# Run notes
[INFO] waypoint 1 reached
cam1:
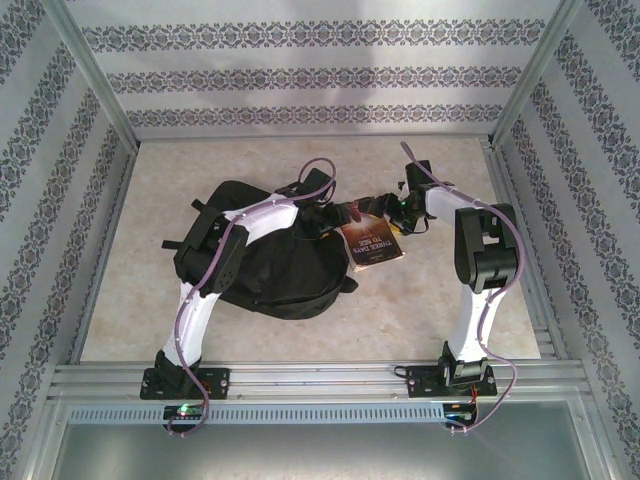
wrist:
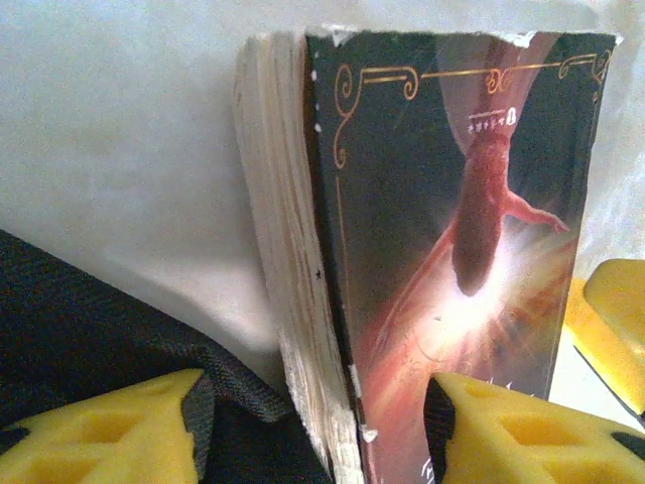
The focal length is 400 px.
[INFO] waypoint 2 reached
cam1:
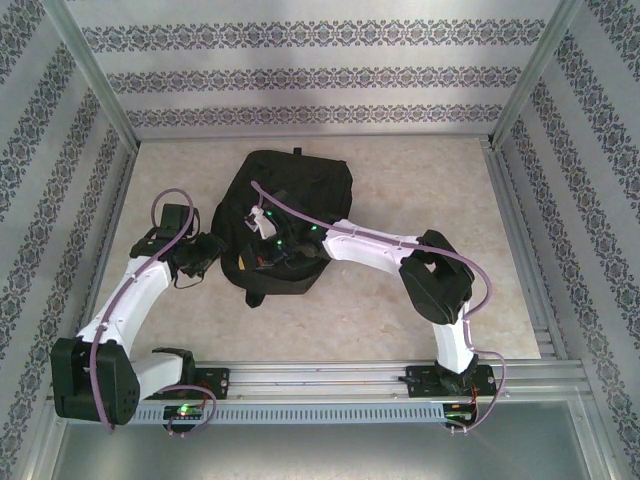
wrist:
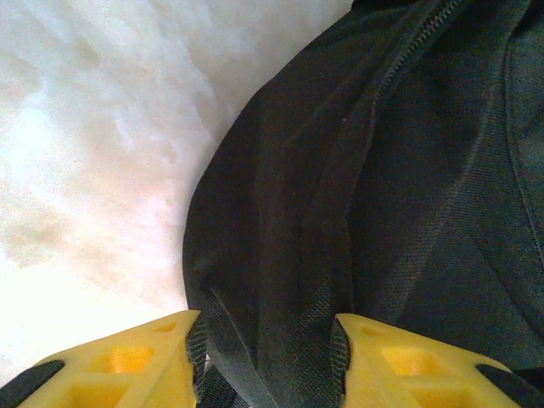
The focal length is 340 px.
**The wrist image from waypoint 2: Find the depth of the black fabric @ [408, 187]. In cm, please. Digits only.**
15.6

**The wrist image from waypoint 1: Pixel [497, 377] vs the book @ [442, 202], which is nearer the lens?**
book @ [442, 202]

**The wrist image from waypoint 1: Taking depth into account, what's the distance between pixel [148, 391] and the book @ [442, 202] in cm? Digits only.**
8.0

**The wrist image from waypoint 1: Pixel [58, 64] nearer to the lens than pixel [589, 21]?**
yes

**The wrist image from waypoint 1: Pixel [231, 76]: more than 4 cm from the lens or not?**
yes

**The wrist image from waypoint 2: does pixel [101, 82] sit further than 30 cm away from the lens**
no

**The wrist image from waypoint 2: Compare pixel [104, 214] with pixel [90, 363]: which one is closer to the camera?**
pixel [90, 363]

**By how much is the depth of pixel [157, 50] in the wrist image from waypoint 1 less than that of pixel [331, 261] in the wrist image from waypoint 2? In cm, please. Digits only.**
3.0

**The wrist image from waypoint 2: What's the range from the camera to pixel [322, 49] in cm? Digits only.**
17.2

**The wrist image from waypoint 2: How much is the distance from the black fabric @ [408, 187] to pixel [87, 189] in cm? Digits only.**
15.1

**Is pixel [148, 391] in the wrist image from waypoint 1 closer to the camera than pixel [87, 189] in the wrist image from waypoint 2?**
yes

